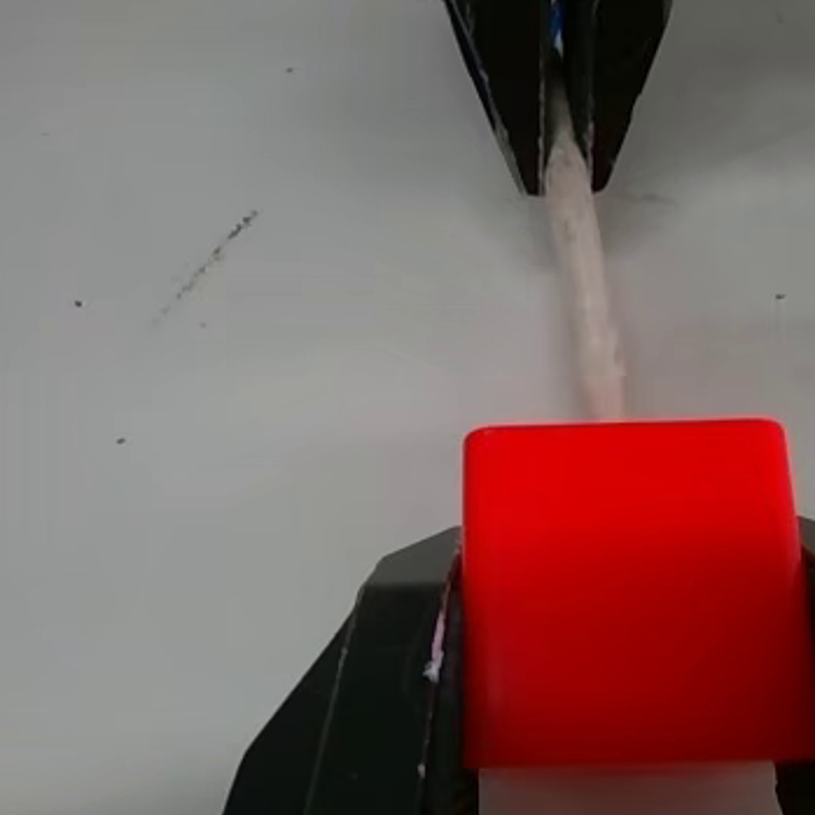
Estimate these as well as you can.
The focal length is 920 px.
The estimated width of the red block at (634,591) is 29 mm.
